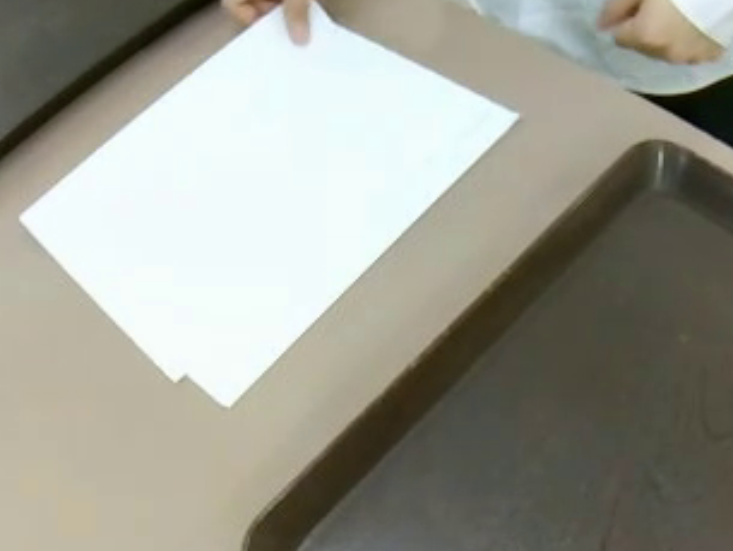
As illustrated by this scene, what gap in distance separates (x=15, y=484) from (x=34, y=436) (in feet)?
0.11

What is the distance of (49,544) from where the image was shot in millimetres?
490

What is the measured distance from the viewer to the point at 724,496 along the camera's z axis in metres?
0.43

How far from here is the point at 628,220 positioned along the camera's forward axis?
55.0 cm

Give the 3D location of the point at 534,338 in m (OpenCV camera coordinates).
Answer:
(0.100, 0.037, 0.510)

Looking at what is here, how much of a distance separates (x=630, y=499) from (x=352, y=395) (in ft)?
0.57

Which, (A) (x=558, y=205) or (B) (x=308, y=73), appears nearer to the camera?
(A) (x=558, y=205)

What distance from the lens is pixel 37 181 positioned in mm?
672

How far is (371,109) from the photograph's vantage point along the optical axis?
65.0cm

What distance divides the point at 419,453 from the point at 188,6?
18.61 inches

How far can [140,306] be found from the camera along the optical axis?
0.58 meters

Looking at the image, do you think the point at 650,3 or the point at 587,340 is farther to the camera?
the point at 650,3

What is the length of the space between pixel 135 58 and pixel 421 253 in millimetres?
345

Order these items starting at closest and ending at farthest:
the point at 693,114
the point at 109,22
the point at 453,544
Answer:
1. the point at 453,544
2. the point at 109,22
3. the point at 693,114

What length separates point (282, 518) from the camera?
1.483 ft

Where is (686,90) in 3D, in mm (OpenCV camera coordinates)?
(309, -186, 800)

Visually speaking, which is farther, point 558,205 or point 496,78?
point 496,78

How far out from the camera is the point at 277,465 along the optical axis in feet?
1.63

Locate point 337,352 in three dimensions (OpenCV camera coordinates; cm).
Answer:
(-1.8, 4.7, 53.4)

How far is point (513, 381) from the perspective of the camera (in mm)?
496

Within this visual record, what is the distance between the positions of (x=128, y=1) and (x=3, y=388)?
0.41 meters

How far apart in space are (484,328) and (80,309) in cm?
28.2

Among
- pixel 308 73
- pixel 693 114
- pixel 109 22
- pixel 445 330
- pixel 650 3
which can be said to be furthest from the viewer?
pixel 693 114
